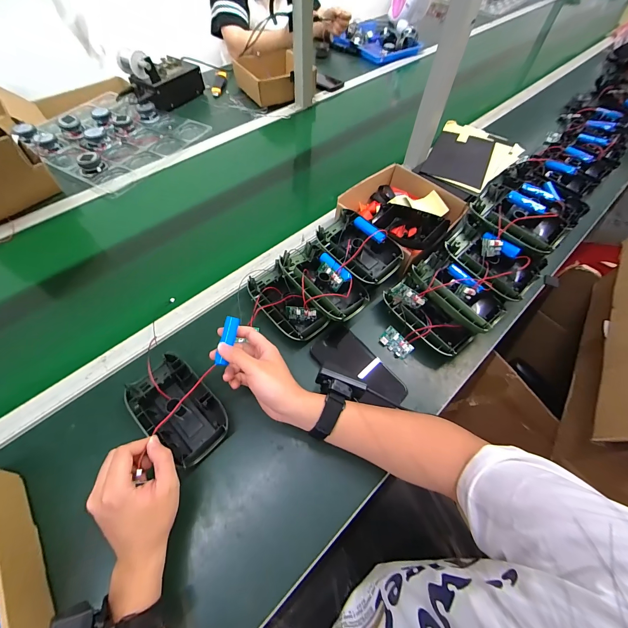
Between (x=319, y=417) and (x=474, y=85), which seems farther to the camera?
(x=474, y=85)

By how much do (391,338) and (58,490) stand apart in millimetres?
533

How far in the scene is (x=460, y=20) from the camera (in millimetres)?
542

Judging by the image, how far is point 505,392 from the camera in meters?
0.72

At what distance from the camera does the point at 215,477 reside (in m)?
0.41

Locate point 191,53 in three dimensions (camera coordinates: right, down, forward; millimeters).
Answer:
(-797, -1691, 1940)

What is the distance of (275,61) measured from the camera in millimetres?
1042

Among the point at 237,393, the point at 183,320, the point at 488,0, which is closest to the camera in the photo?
the point at 237,393

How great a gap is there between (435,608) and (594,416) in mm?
462

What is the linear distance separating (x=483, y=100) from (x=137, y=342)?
195.2cm

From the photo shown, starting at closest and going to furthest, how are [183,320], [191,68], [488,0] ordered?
[183,320]
[191,68]
[488,0]

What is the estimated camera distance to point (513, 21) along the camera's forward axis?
1415mm

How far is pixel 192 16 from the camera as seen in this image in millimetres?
1828

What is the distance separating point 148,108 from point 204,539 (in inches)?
42.17

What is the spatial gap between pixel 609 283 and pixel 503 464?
0.69 metres

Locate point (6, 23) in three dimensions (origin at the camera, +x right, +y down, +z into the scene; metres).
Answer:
(-1.507, -1.426, 1.465)

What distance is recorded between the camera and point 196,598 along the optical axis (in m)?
0.34

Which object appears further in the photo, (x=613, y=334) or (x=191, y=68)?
(x=191, y=68)

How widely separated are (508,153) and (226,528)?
3.438 ft

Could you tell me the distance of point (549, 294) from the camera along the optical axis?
1.01 meters

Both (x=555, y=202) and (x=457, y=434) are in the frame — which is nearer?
(x=457, y=434)

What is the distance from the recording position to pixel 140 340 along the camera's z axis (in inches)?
19.81

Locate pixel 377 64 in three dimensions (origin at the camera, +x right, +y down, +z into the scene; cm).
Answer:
(23.5, -93.0, 111.3)
